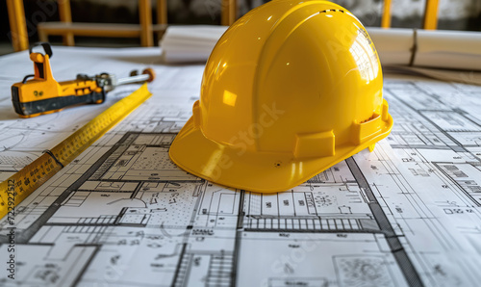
[INFO] the yellow hand tool @ (63, 91) longest dimension: 22.7 cm
[INFO] 3D distance between the hard hat brim @ (254, 163) and the yellow hand tool @ (63, 91): 42.0 cm
